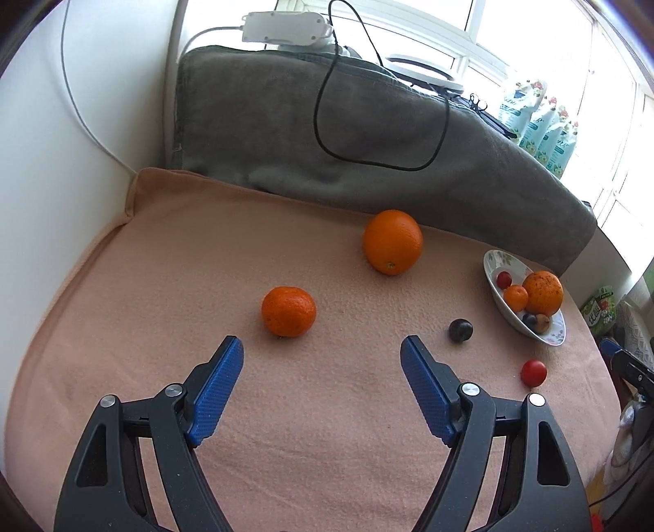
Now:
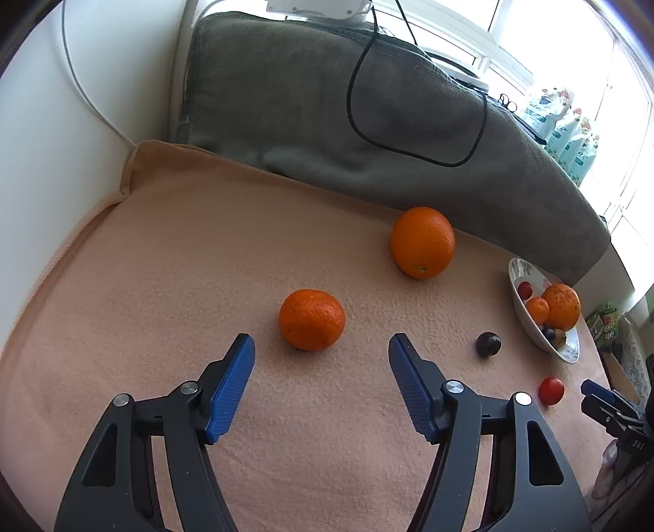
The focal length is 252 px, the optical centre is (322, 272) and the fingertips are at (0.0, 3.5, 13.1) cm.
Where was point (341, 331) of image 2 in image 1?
[313, 319]
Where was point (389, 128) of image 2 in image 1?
[356, 141]
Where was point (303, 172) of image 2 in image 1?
[284, 187]
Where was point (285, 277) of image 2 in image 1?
[268, 279]
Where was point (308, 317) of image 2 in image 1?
[282, 307]
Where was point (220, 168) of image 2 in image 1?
[210, 189]
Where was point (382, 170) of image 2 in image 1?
[354, 179]
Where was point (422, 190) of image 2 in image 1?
[392, 194]
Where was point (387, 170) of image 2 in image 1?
[359, 179]
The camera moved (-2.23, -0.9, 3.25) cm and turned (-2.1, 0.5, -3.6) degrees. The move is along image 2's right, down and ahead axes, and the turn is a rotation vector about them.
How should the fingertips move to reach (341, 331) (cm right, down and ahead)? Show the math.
In image 1: (313, 319)
Lens distortion: small
With the camera's turn undone = (313, 319) rotated by (2.1, -0.5, 3.6) degrees = (308, 309)
Disparity in x = 308 - 341 = -33 px
Pixels from centre = 308 - 322 = -14 px
Depth = (focal length · move right - pixels from centre · move ahead) / disparity = (252 · (-2.23) - (-14) · 3.25) / (-33) = (-561.96 - (-45.5)) / (-33) = -516.46 / (-33) = 15.7 cm
Right of the camera ≈ 1.2 cm
Down from the camera ≈ 3.8 cm
Offset = (right, down, depth) - fingertips = (1.2, 3.8, 15.7) - (0.0, 3.5, 13.1) = (1.2, 0.3, 2.6) cm
Would the fingertips close on that exact spot? no
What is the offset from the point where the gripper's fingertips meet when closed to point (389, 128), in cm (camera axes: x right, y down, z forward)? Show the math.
In image 1: (356, 141)
Lens distortion: too large to triangulate
Depth ≈ 22.1 cm
Right of the camera ≈ 6.9 cm
Down from the camera ≈ -14.7 cm
Offset = (right, down, depth) - fingertips = (6.9, -14.7, 22.1) - (0.0, 3.5, 13.1) = (6.9, -18.2, 9.0) cm
Would the fingertips close on that exact spot? no
